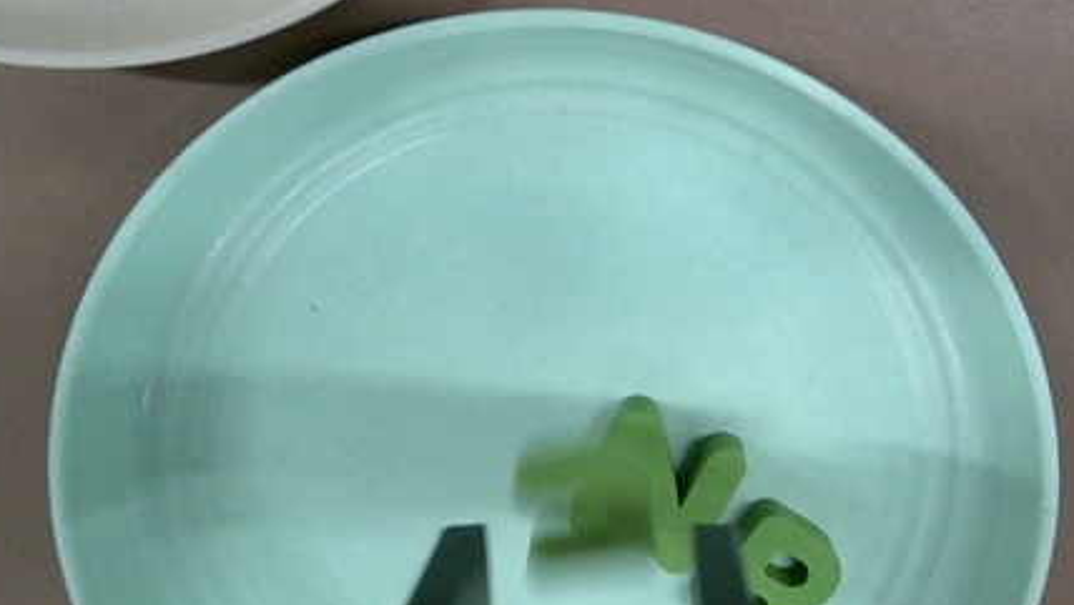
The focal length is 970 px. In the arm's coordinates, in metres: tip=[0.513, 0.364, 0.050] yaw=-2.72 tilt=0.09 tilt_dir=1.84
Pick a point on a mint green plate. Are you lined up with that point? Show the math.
Mint green plate: at (478, 229)
Spot straight below the gripper: (602, 454)
Offset right in the picture ≈ -0.024 m
Offset up in the picture ≈ 0.048 m
Picture right, in the arm's axes = (cos(yaw), sin(yaw)) = (cos(-2.72), sin(-2.72)) = (-0.912, -0.409)
Picture up, in the arm's axes = (-sin(yaw), cos(yaw)) = (0.409, -0.912)
Move = offset right × picture right + offset up × picture up = -0.024 × (-0.912, -0.409) + 0.048 × (0.409, -0.912) = (0.042, -0.034) m
Goal = tip + move = (0.513, 0.364) + (0.042, -0.034) = (0.555, 0.330) m
Length of the move = √(0.042² + (-0.034)²) = 0.054 m
Lined up (within 0.02 m)? 0.054 ≥ 0.02, so no
